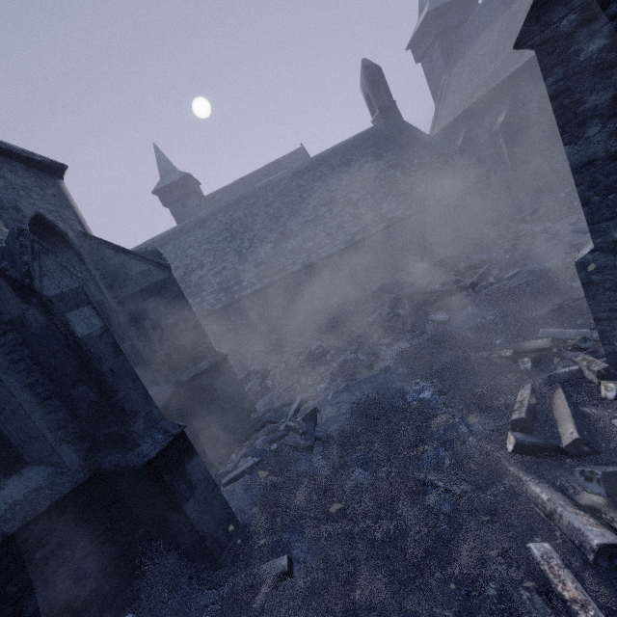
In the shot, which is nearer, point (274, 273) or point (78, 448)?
point (78, 448)

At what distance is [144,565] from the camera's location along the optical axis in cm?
453

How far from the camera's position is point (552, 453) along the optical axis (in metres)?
3.70

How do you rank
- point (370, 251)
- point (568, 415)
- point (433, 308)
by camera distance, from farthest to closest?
point (370, 251) → point (433, 308) → point (568, 415)

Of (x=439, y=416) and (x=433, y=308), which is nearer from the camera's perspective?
(x=439, y=416)

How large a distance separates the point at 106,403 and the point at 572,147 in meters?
6.30

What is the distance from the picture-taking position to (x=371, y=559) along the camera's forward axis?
11.6ft

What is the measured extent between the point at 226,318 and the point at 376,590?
49.4ft

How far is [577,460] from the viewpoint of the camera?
3.57 m

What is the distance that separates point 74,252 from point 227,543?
5.95 meters

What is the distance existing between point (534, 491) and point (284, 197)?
19870 millimetres

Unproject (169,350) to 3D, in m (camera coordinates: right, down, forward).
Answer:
(-3.27, 0.99, 7.25)

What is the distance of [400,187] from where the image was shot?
58.3 ft

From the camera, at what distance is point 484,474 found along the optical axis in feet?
13.3

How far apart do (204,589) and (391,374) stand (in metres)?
5.48

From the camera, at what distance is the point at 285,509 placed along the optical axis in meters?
5.02

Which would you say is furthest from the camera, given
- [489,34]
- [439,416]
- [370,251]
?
[489,34]

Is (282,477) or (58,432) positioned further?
(282,477)

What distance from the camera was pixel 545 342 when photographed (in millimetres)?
5305

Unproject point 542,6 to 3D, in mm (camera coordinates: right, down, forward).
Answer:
(2290, -2960, 3021)

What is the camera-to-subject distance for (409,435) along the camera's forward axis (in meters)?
5.15

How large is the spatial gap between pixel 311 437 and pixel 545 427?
412 cm

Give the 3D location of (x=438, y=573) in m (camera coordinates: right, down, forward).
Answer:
(1.35, 2.75, 3.20)
